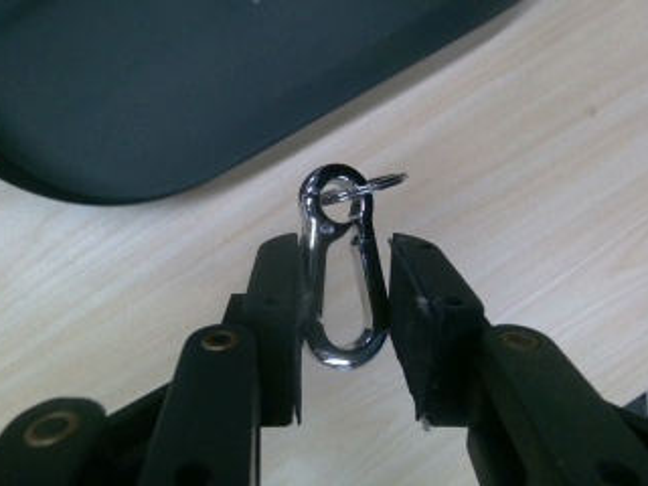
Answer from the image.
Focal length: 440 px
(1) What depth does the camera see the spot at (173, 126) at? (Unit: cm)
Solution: It's 19.3 cm away.
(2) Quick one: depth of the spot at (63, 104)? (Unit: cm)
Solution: It's about 18.5 cm away.
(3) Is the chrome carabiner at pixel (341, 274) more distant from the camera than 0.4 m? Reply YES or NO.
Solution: NO.
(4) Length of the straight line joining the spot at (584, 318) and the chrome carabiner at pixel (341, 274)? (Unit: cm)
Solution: roughly 13.5 cm
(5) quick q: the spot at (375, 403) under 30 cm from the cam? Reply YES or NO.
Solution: YES.
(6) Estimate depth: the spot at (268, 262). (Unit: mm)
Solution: The camera is 94 mm from the spot at (268, 262).
